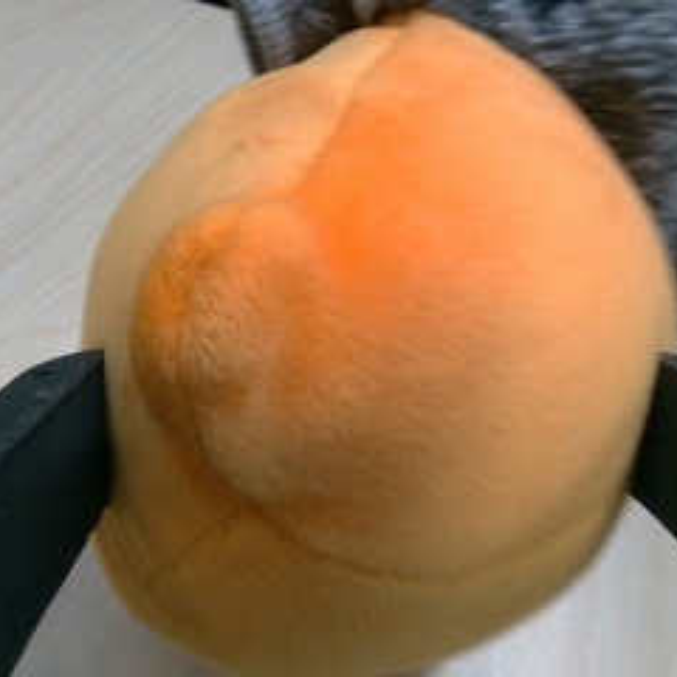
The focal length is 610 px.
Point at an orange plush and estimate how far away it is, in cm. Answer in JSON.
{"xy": [382, 303], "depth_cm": 6.9}
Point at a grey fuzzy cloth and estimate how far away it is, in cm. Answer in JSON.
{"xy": [627, 52], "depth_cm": 11.6}
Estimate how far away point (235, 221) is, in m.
0.072
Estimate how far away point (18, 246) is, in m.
0.245
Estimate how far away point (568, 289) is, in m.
0.075
